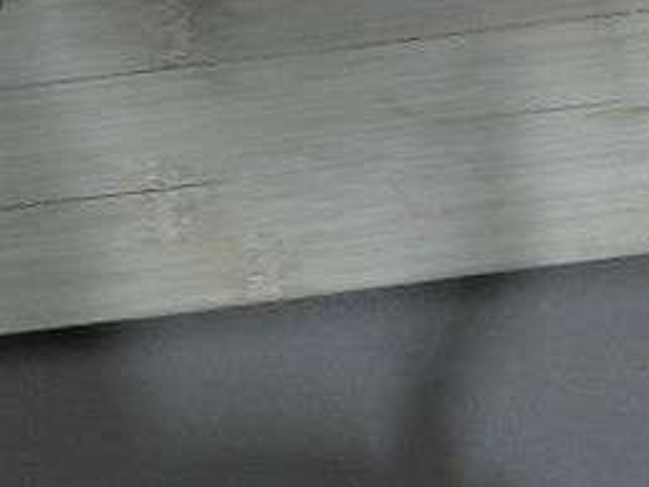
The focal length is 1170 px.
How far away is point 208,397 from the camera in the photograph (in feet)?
1.09

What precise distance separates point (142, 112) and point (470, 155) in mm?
86

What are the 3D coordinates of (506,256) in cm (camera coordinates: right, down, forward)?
(4.8, 0.3, 30.9)

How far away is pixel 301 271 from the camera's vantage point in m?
0.31

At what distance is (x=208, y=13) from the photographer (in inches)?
11.80

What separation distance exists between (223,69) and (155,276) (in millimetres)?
58

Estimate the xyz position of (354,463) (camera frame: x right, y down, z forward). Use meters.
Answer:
(0.009, 0.062, 0.336)

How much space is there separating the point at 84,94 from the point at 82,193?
0.03 metres

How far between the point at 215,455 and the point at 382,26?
0.427ft

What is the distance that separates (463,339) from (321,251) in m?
0.05

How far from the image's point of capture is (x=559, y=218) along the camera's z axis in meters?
0.31

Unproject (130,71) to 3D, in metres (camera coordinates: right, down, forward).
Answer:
(-0.050, -0.045, 0.304)

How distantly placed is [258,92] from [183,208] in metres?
0.04

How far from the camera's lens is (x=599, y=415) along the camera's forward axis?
1.079 feet

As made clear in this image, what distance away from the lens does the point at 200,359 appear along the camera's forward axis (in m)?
0.33

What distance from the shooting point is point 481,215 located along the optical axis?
30.7cm

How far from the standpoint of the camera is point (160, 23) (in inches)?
11.84

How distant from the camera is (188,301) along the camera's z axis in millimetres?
315
